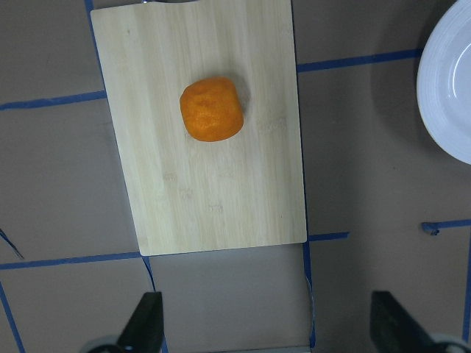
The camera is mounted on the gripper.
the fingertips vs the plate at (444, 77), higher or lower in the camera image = Lower.
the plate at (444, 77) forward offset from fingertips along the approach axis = 11 inches.
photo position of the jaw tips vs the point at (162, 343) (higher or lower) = Higher.
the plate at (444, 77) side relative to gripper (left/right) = Right.
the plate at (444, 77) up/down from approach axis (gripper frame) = Up: 6 inches.
